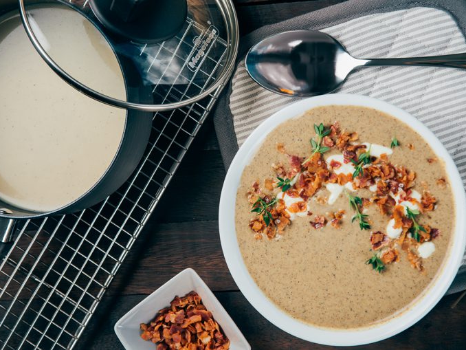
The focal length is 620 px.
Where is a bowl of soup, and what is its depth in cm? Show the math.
Pixel: (344, 219)
Endpoints: (295, 103), (388, 335)
Span in pixels = √((388 − 295)² + (335 − 103)²) = 250 px
Actual span ≈ 14.6 cm
Depth = focal length × actual span ÷ span in pixels = 620 × 14.6 ÷ 250 = 36.2 cm
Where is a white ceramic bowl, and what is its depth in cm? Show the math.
Pixel: (271, 307)
Endpoints: (238, 155), (434, 304)
Span in pixels = √((434 − 238)² + (304 − 155)²) = 246 px
Actual span ≈ 14.5 cm
Depth = focal length × actual span ÷ span in pixels = 620 × 14.5 ÷ 246 = 36.5 cm
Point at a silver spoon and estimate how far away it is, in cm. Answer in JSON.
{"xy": [335, 64], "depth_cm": 38.8}
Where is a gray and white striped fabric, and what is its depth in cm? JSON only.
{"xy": [412, 93], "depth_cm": 38.9}
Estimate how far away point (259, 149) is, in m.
0.365
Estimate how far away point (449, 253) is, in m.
0.361
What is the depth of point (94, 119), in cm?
33.6
